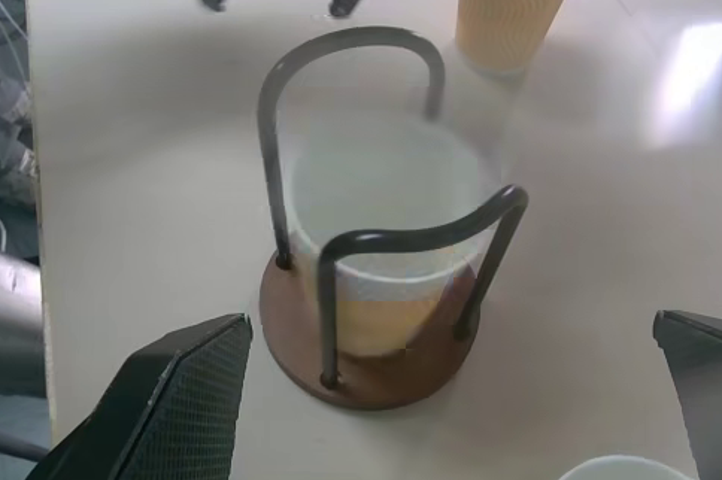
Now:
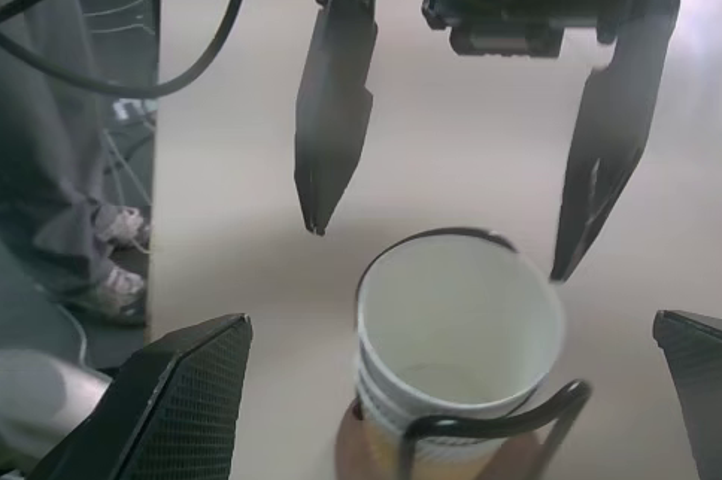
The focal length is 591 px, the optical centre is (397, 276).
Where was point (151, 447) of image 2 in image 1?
on the gripper
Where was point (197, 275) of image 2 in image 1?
[93, 125]
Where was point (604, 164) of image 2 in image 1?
moved
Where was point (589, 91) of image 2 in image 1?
out of view
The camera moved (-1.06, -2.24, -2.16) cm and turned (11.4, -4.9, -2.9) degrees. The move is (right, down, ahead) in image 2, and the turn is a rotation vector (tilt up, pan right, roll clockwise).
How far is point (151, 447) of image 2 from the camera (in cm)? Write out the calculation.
Same point in image 1: it moves with the camera, so can't triangulate
Depth: about 6.5 cm
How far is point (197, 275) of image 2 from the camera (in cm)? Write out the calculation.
Same point in image 1: (93, 125)
Lens distortion: small
Without the rotation = (93, 125) rotated by (-11.4, 4.9, 2.9) degrees = (167, 236)
Parallax in y = 236 - 275 = -39 px
Pixels from centre = 236 - 276 = -40 px
Depth = (focal length * move down - pixels from centre * move ahead) / parallax = (591 * (-2.24) - (-40) * (-2.16)) / (-39) = (-1323.84 - 86.4) / (-39) = -1410.24 / (-39) = 36.2 cm
